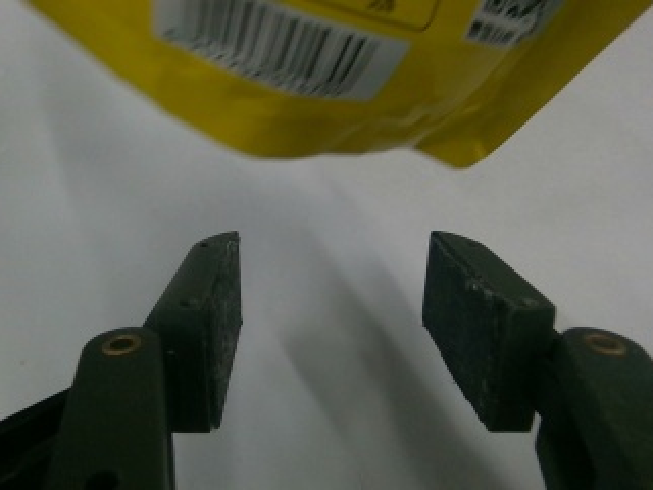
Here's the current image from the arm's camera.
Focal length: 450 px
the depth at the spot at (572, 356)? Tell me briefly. Estimated at 2.5 in.
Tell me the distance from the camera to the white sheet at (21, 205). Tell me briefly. Depth: 6.2 in.
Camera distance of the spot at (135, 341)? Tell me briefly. 2.6 in or so.
